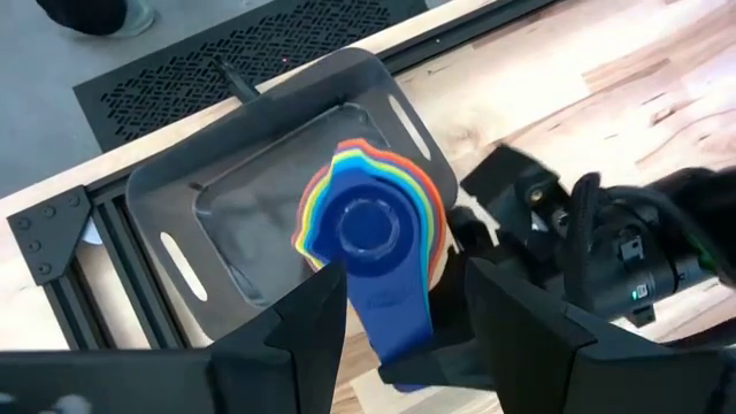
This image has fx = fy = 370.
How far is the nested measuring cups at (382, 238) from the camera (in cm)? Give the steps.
Actual size ≈ 8.7 cm
Edge pixels: (329, 166), (428, 300)
Apparent size = √((428 - 329)² + (300 - 166)²) = 167 px
Distance from the camera = focal length · actual size / apparent size = 370 · 8.7 / 167 = 19.3 cm
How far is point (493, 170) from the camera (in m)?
0.178
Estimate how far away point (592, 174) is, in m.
0.155
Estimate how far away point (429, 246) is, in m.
0.194
